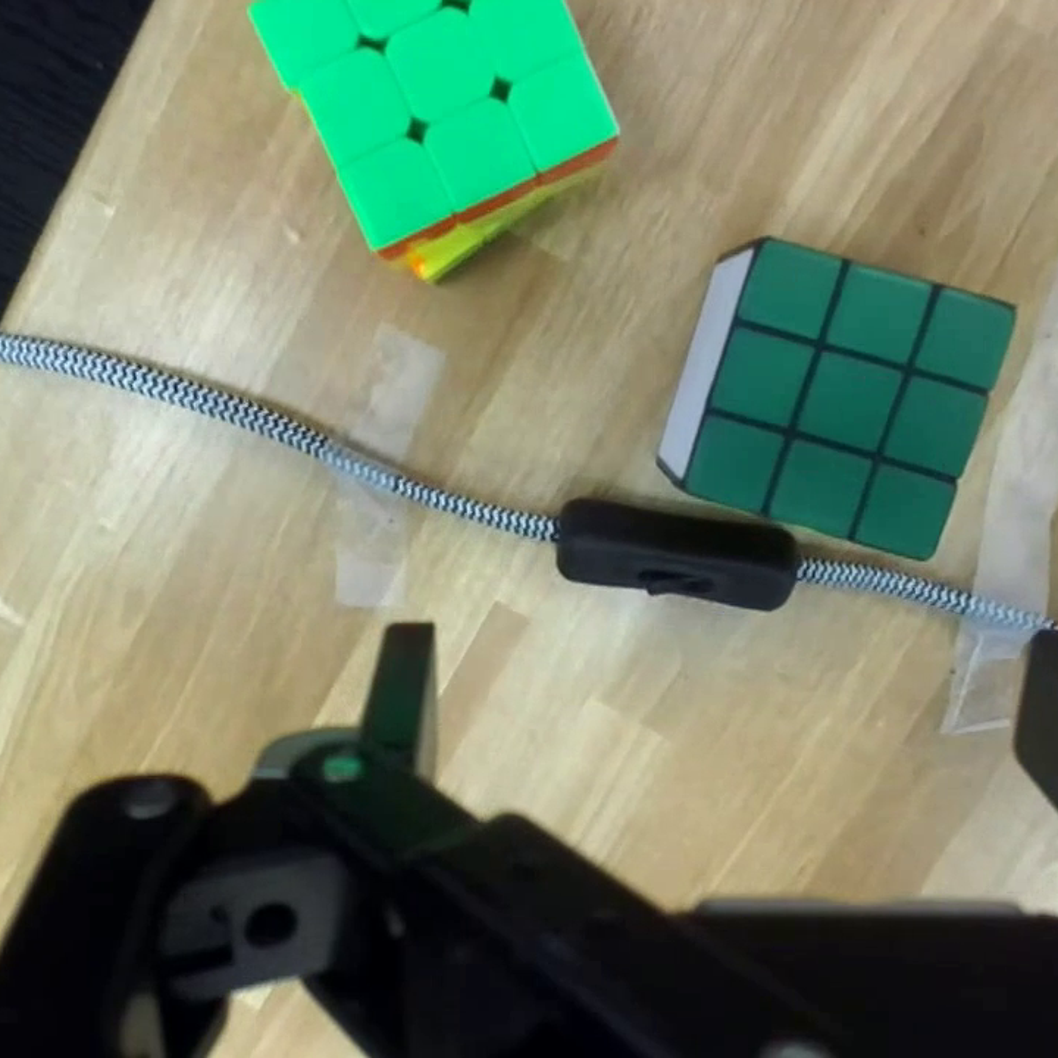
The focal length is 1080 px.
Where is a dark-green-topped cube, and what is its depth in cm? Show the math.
Position in the image: (847, 354)
Endpoints: (798, 523), (872, 266)
Apparent size = √((872 - 798)² + (523 - 266)²) = 267 px
Real size ≈ 5.3 cm
Distance = focal length · real size / apparent size = 1080 · 5.3 / 267 = 21.4 cm
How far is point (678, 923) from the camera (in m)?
0.085
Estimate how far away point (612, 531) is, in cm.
26.0
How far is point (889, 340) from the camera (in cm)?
21.8
